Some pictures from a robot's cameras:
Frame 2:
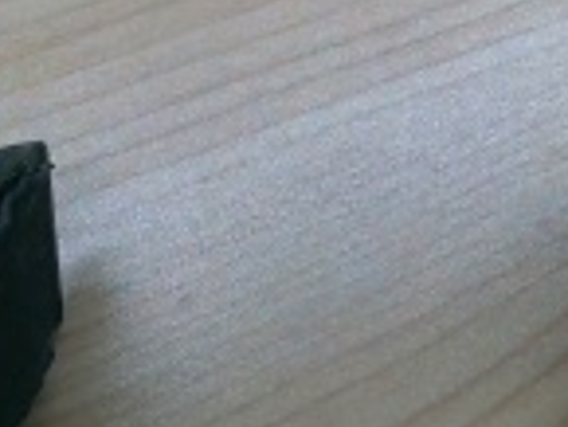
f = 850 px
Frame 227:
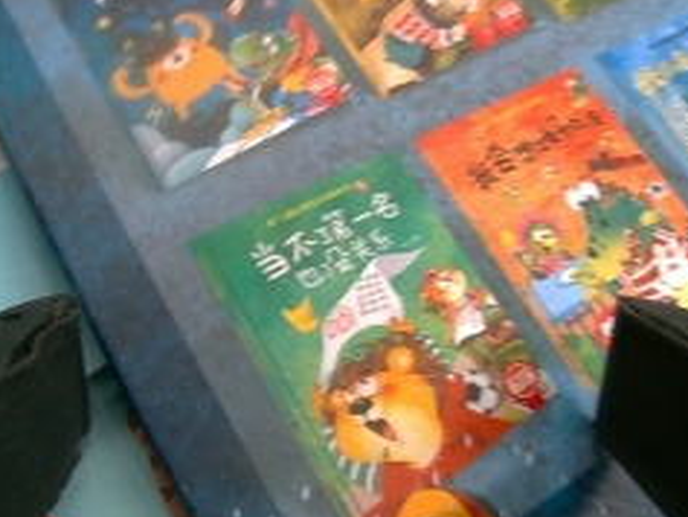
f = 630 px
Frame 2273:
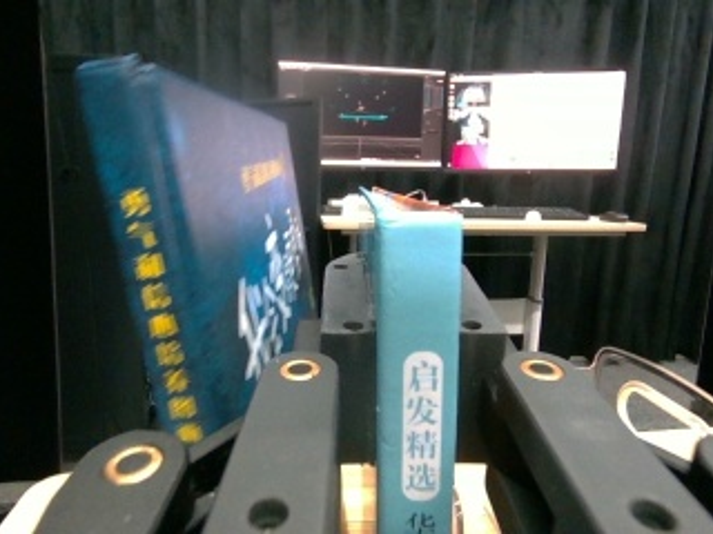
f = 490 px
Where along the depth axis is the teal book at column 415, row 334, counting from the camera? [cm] Somewhere near 7.1cm.
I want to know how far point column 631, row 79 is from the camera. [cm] Its depth is about 211.3cm.
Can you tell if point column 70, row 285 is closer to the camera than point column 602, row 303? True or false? True
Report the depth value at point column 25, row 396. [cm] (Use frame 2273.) I'd estimate 112.3cm.
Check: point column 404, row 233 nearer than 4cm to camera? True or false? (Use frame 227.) False
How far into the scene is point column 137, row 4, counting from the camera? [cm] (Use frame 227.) The depth is 11.3cm.
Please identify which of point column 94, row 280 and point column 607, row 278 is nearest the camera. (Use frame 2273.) That's point column 94, row 280.
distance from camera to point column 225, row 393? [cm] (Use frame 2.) I'd estimate 10.1cm.
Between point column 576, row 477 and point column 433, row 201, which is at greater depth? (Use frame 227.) Farther: point column 433, row 201
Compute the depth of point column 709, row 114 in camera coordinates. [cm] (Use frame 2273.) Maybe 221.9cm.
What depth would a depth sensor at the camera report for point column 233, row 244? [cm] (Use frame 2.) I'd say 10.8cm.
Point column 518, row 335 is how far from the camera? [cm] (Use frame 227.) Close to 10.6cm.
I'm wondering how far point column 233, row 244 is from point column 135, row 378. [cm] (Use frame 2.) Somewhere around 2.0cm.
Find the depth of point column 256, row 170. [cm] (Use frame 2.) It's about 11.2cm away.
